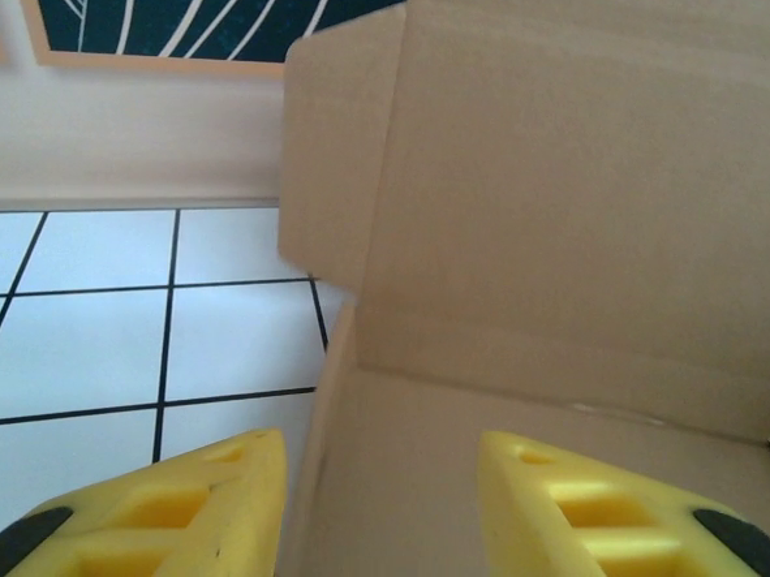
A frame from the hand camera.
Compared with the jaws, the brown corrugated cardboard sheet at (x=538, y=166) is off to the right.
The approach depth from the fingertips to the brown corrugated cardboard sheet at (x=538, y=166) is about 16.2 centimetres.
